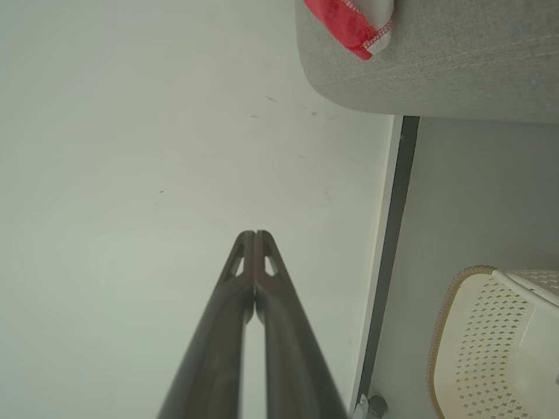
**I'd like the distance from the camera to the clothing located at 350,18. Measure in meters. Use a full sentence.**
Measured from the camera, the clothing located at 350,18 is 0.200 meters away.

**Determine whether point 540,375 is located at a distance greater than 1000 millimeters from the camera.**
No.

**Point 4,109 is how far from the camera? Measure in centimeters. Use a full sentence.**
From the lens, point 4,109 is about 51.5 centimeters away.

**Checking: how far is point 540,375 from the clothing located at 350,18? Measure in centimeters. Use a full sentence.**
The real-world distance between point 540,375 and the clothing located at 350,18 is approximately 59.2 centimeters.

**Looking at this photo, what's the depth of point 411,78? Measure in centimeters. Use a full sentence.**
Seen from the camera, point 411,78 lies at a depth of 24.1 centimeters.

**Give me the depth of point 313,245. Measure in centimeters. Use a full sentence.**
The distance between the lens and point 313,245 is 75.8 centimeters.

